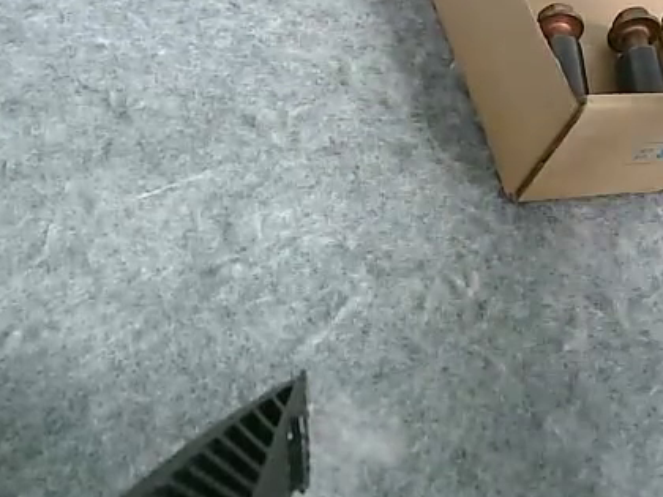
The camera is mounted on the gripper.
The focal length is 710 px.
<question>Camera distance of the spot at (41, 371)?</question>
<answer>Around 19.4 cm.</answer>
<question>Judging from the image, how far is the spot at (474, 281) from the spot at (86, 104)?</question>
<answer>Roughly 14.1 cm in a straight line.</answer>
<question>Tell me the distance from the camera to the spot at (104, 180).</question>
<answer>About 22.8 cm.</answer>
